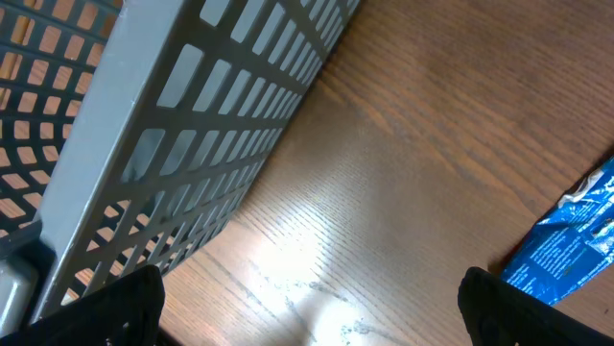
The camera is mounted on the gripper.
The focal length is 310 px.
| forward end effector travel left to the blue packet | 14 centimeters |
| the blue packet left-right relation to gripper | Right |
